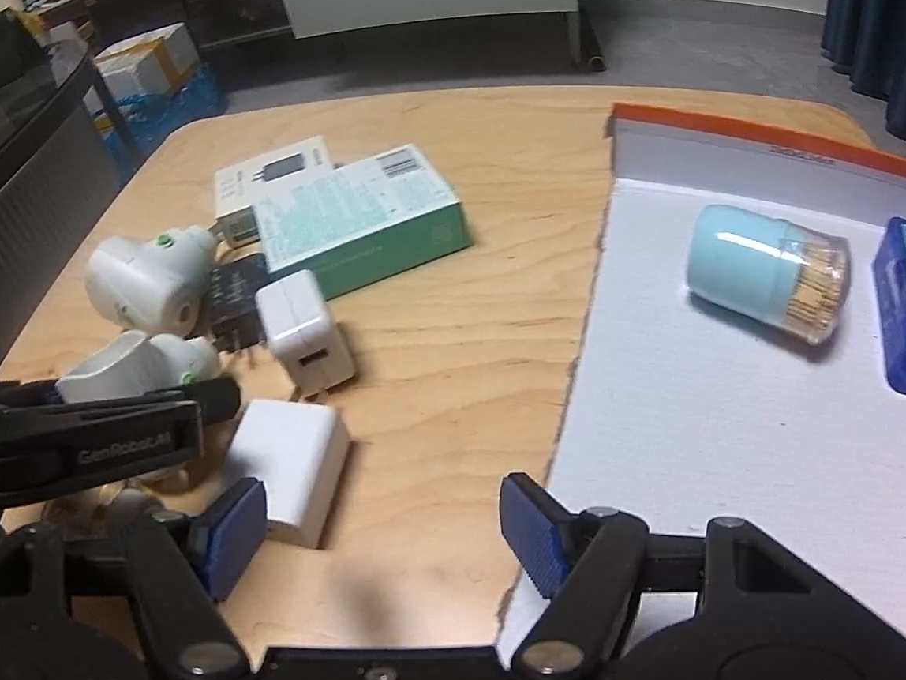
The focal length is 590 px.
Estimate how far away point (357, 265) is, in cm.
29.2
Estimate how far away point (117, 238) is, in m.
0.291
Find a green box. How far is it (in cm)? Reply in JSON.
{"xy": [383, 214], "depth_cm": 28.8}
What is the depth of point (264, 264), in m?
0.299
